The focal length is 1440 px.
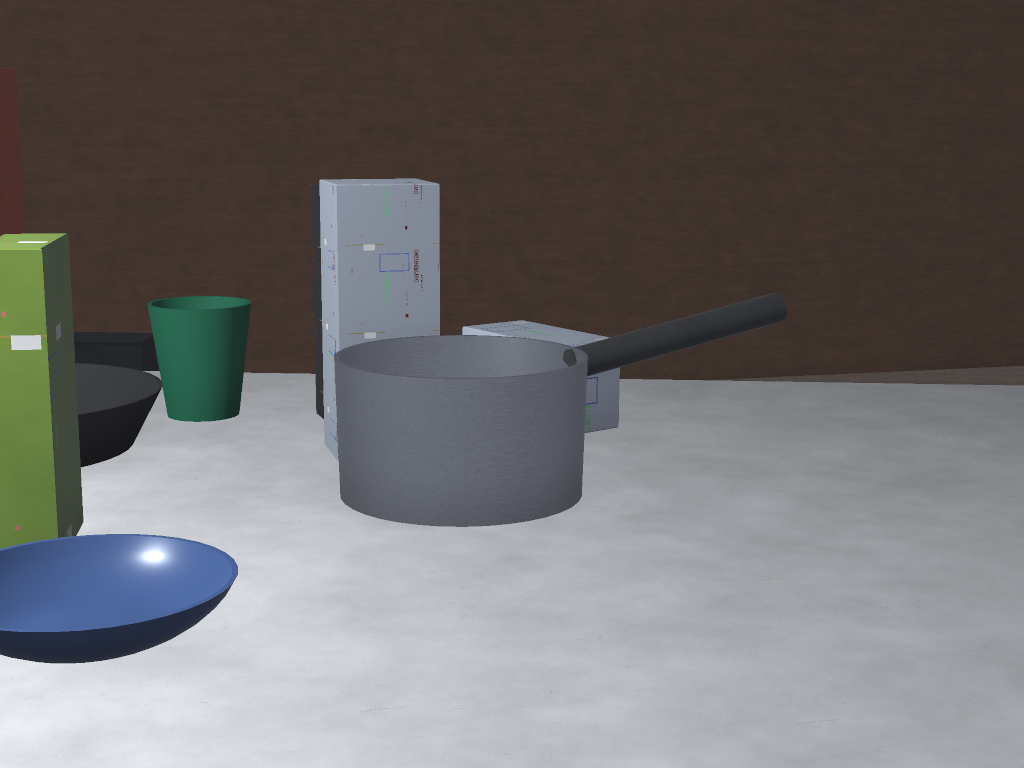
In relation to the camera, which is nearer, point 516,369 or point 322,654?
point 322,654

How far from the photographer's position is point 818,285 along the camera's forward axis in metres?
4.906

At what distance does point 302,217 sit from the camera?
4417 millimetres

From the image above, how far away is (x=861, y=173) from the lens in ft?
15.975

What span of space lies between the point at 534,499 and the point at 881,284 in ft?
13.971

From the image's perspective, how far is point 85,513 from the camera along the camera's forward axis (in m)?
0.930

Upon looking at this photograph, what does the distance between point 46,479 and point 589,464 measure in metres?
0.408

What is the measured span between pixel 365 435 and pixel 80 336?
187.6 cm

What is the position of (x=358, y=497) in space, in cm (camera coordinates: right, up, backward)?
(-9.9, -7.4, -93.5)

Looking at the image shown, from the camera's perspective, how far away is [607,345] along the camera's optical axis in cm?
100.3

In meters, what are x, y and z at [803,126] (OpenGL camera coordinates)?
(0.966, 0.853, -4.783)

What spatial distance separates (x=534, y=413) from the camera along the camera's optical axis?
90.6cm

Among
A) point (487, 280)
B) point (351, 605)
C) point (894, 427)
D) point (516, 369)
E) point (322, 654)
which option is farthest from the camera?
point (487, 280)

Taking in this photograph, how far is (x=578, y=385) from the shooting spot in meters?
0.939

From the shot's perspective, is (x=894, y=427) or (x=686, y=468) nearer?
(x=686, y=468)

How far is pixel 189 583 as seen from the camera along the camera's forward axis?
0.753m

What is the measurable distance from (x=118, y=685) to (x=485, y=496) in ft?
0.993
